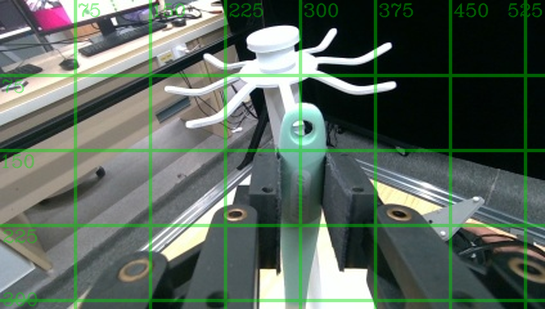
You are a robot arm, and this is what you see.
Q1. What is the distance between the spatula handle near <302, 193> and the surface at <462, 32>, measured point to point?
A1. Going straight from the spatula handle near <302, 193> to the surface at <462, 32> covers 1.2 m.

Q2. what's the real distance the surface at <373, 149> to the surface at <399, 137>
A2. The straight-line distance between the surface at <373, 149> and the surface at <399, 137> is 0.2 m.

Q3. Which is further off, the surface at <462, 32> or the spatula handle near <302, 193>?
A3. Of the surface at <462, 32> and the spatula handle near <302, 193>, the one with the larger depth is the surface at <462, 32>.

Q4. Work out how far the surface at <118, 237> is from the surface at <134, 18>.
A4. Measured point to point, the surface at <118, 237> and the surface at <134, 18> are 1.2 m apart.

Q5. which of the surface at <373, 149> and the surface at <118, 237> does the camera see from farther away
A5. Measured from the camera, the farther of the surface at <373, 149> and the surface at <118, 237> is the surface at <373, 149>.

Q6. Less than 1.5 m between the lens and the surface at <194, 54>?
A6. Yes.

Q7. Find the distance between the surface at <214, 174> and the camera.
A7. The camera's distance to the surface at <214, 174> comes out to 1.6 m.

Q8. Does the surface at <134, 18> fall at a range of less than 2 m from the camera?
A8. Yes.

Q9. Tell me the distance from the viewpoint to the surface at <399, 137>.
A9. The depth of the surface at <399, 137> is 1.4 m.

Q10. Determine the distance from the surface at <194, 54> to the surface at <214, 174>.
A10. The estimated distance from the surface at <214, 174> to the surface at <194, 54> is 0.7 m.

